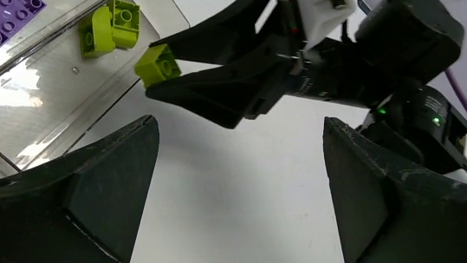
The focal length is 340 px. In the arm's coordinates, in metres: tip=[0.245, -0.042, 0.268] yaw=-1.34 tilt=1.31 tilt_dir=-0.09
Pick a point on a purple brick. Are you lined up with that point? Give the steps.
Purple brick: at (14, 6)
Going straight down, the gripper lands at: (31, 152)
Gap right in the picture ≈ -0.042 m
Gap up in the picture ≈ 0.123 m
Picture right, in the arm's axes = (cos(yaw), sin(yaw)) = (cos(-1.34), sin(-1.34)) = (0.229, -0.973)
Picture up, in the arm's axes = (-sin(yaw), cos(yaw)) = (0.973, 0.229)
Move = gap right × picture right + gap up × picture up = -0.042 × (0.229, -0.973) + 0.123 × (0.973, 0.229) = (0.110, 0.069) m
Target = tip + move = (0.245, -0.042) + (0.110, 0.069) = (0.355, 0.027) m
Length of the move = √(0.110² + 0.069²) = 0.130 m
Lined up (within 0.02 m)? 0.130 ≥ 0.02, so no
